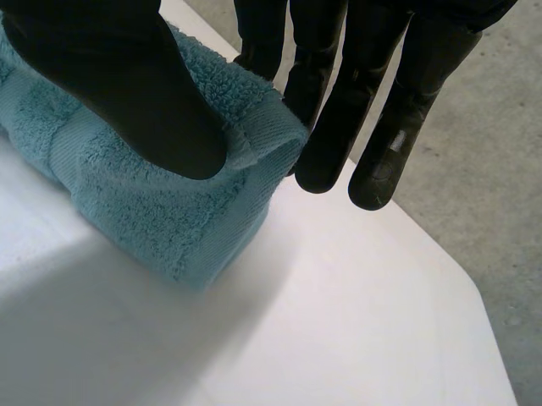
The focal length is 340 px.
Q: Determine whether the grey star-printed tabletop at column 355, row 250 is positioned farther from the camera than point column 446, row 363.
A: no grey star-printed tabletop in view
